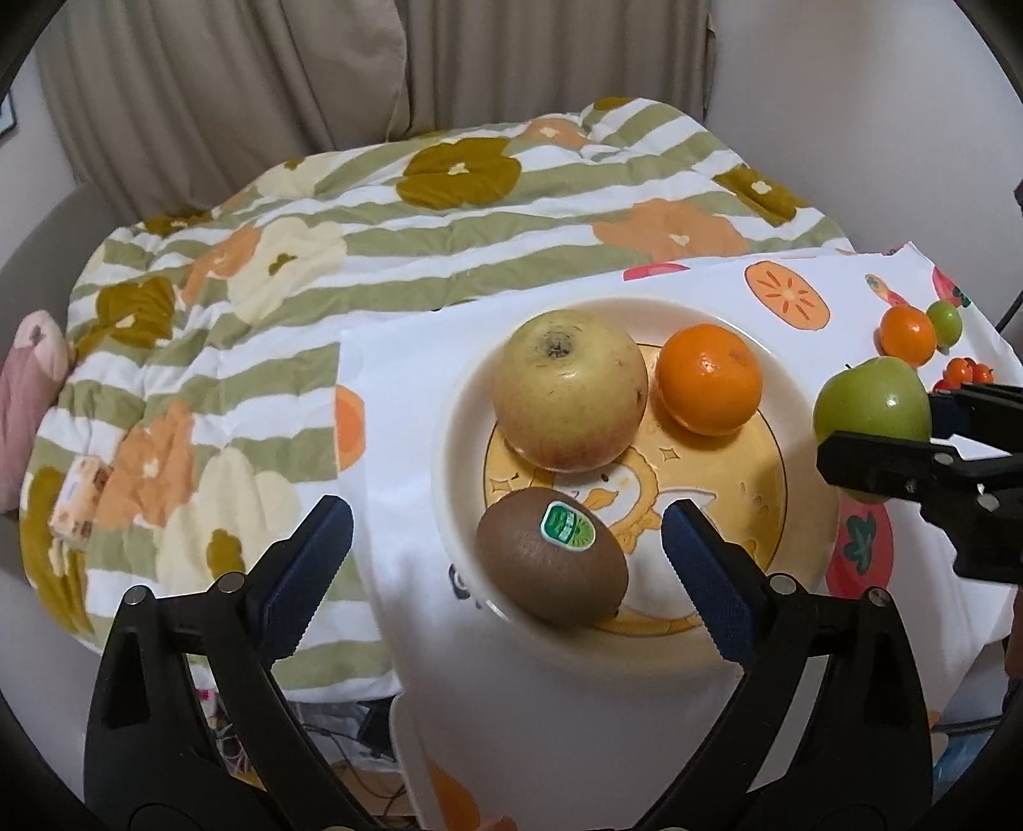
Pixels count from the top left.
<question>i wonder if the yellow apple is wider than 10 centimeters
Return JSON.</question>
<answer>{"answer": false}</answer>
<question>Estimate depth: the yellow apple. Use centimetres. Return JSON.</question>
<answer>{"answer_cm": 14.5}</answer>
<question>Which object lies further away from the lens, the cream plate or the kiwi? Return JSON.</question>
<answer>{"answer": "cream plate"}</answer>
